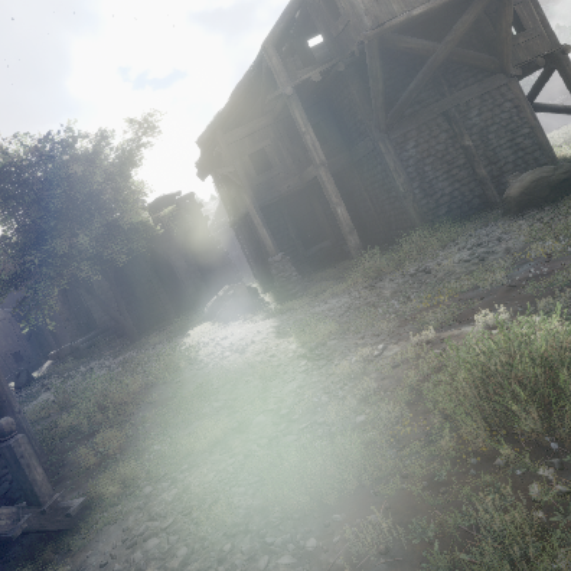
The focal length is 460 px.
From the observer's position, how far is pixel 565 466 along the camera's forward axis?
4061 millimetres

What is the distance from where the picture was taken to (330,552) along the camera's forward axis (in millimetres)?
4094

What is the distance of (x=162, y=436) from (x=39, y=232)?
15060 millimetres

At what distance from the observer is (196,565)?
15.1 ft

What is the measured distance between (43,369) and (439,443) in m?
27.2

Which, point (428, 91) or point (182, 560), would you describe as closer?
point (182, 560)

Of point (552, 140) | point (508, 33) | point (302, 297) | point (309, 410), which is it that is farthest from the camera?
point (552, 140)

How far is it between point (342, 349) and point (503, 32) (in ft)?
42.7

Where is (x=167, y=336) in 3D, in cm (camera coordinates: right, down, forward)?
(-474, 202, 1788)

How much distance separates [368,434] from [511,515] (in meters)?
2.01

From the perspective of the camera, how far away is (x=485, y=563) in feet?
10.7

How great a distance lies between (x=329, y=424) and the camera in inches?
243

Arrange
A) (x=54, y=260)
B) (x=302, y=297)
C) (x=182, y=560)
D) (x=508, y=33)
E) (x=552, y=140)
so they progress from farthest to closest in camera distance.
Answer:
(x=552, y=140) > (x=54, y=260) > (x=508, y=33) > (x=302, y=297) > (x=182, y=560)

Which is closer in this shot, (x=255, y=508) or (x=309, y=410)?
(x=255, y=508)

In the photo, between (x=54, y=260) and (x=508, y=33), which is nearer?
(x=508, y=33)

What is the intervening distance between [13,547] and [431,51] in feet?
55.1

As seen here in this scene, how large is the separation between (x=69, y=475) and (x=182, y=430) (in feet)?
7.90

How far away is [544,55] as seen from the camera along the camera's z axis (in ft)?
57.0

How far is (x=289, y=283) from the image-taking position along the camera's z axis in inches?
639

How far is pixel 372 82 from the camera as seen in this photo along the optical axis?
15014 mm

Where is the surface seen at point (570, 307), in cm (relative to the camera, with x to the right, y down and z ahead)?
(367, 28, 675)

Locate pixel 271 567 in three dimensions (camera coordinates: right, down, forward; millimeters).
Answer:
(-154, 2469, 4175)

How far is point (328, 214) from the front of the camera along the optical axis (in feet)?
69.0
